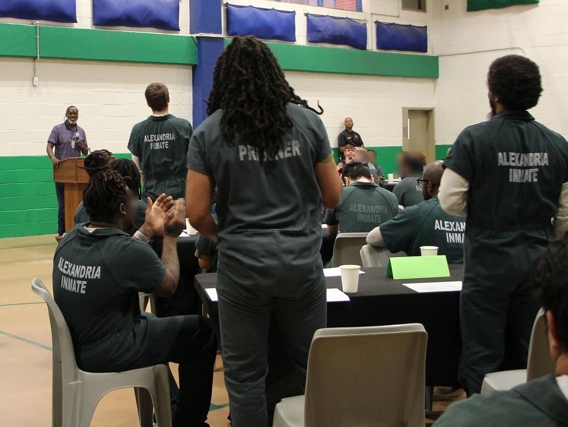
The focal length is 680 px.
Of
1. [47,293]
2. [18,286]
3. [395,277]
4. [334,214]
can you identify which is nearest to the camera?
[47,293]

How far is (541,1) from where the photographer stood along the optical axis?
12055 mm

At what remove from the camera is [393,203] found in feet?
13.6

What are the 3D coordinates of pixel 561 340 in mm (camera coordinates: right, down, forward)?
(361, 165, 881)

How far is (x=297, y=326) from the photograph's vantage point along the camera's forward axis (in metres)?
2.04

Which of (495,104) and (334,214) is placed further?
(334,214)

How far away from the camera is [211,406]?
313 centimetres

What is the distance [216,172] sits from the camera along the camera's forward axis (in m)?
2.00

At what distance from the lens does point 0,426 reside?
9.66 feet

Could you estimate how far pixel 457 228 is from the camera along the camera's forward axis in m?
3.10

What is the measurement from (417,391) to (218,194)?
31.7 inches

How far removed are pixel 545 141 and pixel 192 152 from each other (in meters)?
1.21

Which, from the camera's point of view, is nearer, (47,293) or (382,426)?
(382,426)

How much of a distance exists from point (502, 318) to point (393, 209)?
6.22 ft

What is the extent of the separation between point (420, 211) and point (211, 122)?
1.40 m

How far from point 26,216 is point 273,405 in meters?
7.19

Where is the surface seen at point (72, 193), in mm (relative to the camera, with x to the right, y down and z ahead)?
(-2434, -236, 7812)

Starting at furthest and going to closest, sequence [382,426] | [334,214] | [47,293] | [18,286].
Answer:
[18,286]
[334,214]
[47,293]
[382,426]

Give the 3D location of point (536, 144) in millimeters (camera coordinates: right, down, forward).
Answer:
(854, -234, 2291)

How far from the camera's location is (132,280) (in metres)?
2.23

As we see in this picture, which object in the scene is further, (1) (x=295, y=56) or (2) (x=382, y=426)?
(1) (x=295, y=56)

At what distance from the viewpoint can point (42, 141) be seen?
8867 millimetres

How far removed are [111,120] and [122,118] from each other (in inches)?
7.1
